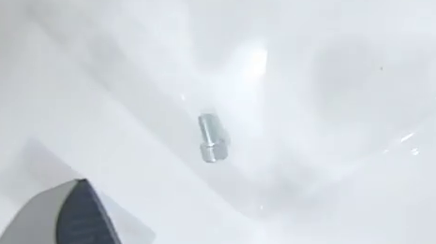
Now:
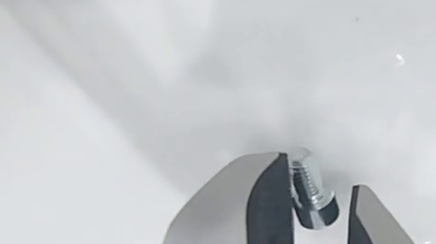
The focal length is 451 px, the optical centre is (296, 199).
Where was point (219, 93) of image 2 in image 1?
[167, 108]
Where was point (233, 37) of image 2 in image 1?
[165, 77]
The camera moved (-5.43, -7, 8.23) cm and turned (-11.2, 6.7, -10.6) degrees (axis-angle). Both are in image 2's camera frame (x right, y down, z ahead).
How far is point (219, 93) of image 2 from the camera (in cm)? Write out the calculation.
Same point in image 1: (167, 108)
Lens distortion: small
Corrected for the turn = (167, 108) rotated by (11.2, -6.7, 10.6) degrees = (127, -25)
Disparity in y = -25 − 93 = -118 px
Pixels from centre = -25 − 199 = -224 px
Depth = (focal length × move down − pixels from centre × move ahead) ÷ disparity = (451 × (-7) − (-224) × 8.23) ÷ (-118) = (-3157 − (-1843.52)) ÷ (-118) = -1313.48 ÷ (-118) = 11.1 cm
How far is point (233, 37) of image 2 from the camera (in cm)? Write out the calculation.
Same point in image 1: (165, 77)
Lens distortion: small
Corrected for the turn = (165, 77) rotated by (11.2, -6.7, 10.6) degrees = (129, -62)
Disparity in x = 129 − 233 = -104 px
Pixels from centre = 129 − 296 = -167 px
Depth = (focal length × move right − pixels from centre × move ahead) ÷ disparity = (451 × (-5.43) − (-167) × 8.23) ÷ (-104) = (-2448.93 − (-1374.41)) ÷ (-104) = -1074.52 ÷ (-104) = 10.3 cm
